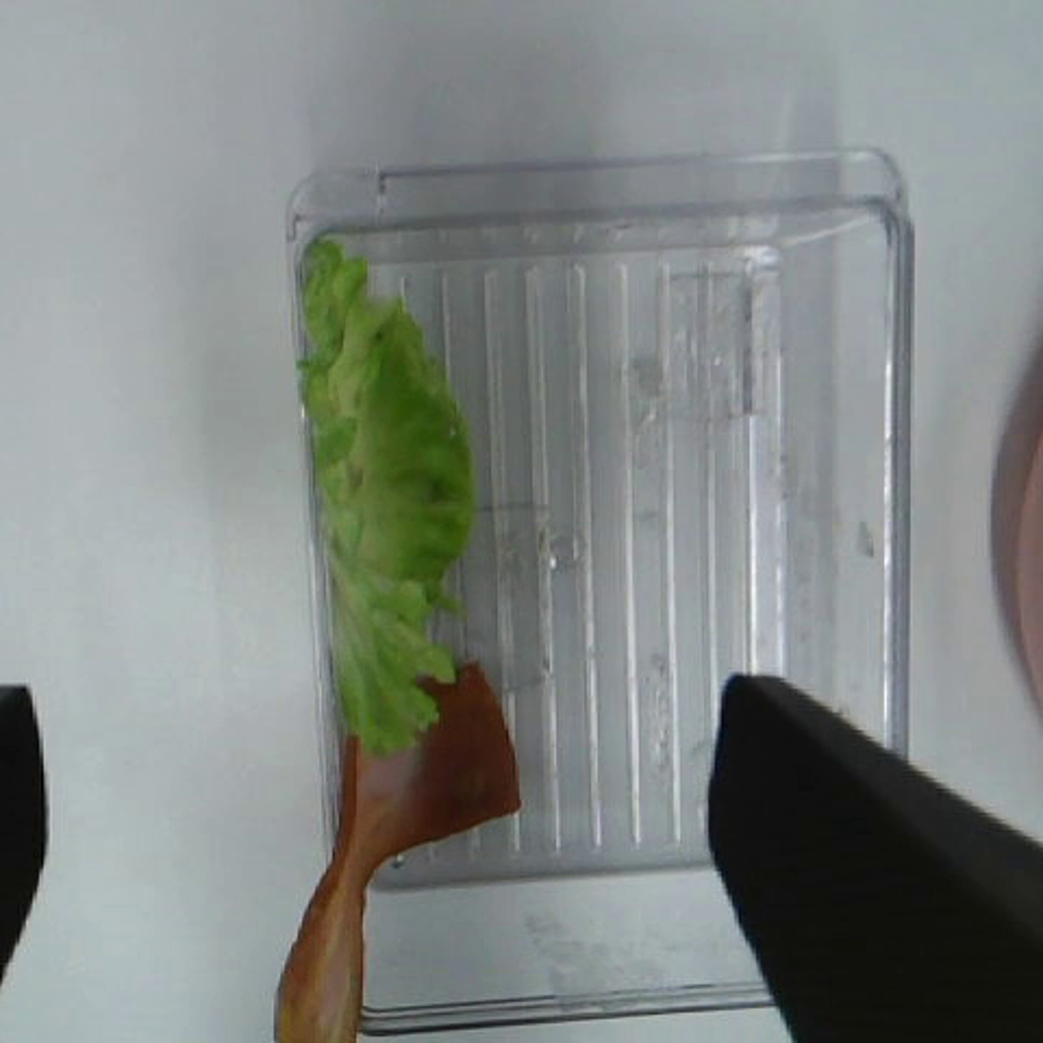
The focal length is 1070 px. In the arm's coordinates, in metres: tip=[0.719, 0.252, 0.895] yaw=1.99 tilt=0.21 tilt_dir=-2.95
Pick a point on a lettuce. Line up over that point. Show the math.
Lettuce: pixel (392, 455)
Going straight down, the gripper lands at: (346, 572)
Offset right in the picture ≈ 0.014 m
Offset up in the picture ≈ 0.012 m
Picture right, in the arm's axes = (cos(yaw), sin(yaw)) = (cos(1.99), sin(1.99)) = (-0.407, 0.913)
Picture up, in the arm's axes = (-sin(yaw), cos(yaw)) = (-0.913, -0.407)
Move = offset right × picture right + offset up × picture up = 0.014 × (-0.407, 0.913) + 0.012 × (-0.913, -0.407) = (-0.017, 0.008) m
Target = tip + move = (0.719, 0.252) + (-0.017, 0.008) = (0.702, 0.260) m
Distance to move = √((-0.017)² + 0.008²) = 0.019 m
Lined up before moving (within 0.02 m)? 0.019 < 0.02, so yes
